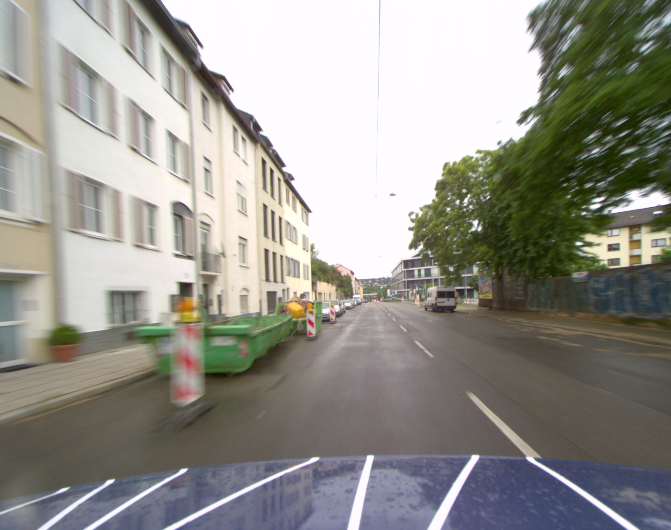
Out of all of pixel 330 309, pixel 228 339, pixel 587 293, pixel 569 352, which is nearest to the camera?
pixel 228 339

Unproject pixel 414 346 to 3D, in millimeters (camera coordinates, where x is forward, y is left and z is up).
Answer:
(10516, -2840, -2890)

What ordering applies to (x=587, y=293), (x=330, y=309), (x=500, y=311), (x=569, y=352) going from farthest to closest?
(x=500, y=311) > (x=330, y=309) > (x=587, y=293) > (x=569, y=352)

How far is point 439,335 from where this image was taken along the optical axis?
43.5 feet

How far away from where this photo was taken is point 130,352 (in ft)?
33.5

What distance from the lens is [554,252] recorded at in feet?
54.3

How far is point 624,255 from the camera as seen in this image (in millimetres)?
51951

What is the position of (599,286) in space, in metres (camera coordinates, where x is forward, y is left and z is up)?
(12.95, -12.15, -0.95)

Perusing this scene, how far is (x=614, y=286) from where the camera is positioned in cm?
1204

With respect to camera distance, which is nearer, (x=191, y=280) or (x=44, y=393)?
(x=44, y=393)

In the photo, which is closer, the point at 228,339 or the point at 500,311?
the point at 228,339

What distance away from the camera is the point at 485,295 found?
1067 inches

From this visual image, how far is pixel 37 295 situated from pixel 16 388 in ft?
8.72

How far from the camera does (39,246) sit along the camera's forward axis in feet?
27.9

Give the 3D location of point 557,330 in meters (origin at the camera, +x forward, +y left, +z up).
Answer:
(12.26, -9.67, -2.81)

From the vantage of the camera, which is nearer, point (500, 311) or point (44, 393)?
point (44, 393)

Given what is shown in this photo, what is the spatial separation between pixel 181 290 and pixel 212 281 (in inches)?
91.2

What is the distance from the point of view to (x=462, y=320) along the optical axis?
20.8 metres

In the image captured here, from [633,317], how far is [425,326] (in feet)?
30.4

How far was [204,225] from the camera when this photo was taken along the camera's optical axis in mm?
16400

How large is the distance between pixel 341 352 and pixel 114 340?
702 cm

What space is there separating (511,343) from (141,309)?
13.1 metres

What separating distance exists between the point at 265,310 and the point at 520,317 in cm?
1765
